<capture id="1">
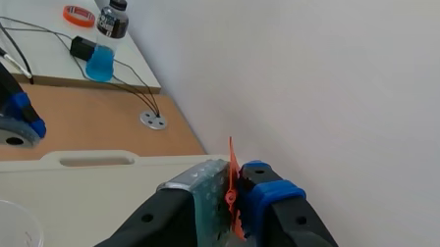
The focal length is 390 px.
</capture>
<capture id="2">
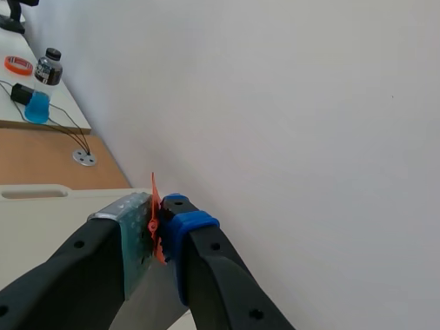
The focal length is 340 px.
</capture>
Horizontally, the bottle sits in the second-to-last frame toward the left.
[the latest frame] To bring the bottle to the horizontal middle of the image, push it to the right.
